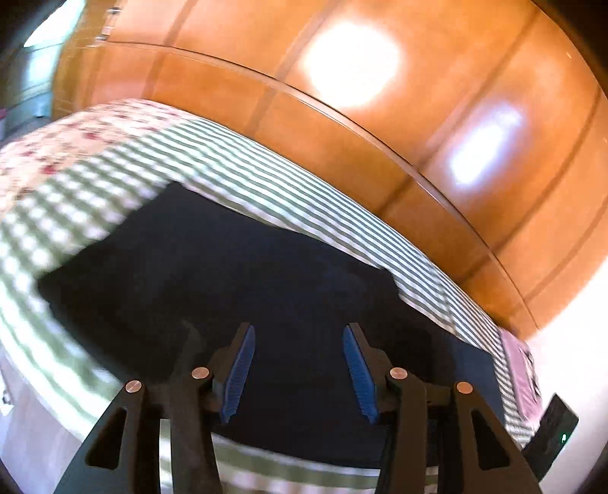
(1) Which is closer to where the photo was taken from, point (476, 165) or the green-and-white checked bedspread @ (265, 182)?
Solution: The green-and-white checked bedspread @ (265, 182).
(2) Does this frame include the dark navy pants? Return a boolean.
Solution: True
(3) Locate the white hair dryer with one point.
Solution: I'd need a view that shows the white hair dryer, and this one doesn't.
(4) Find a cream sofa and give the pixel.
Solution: I don't see the cream sofa anywhere in the frame.
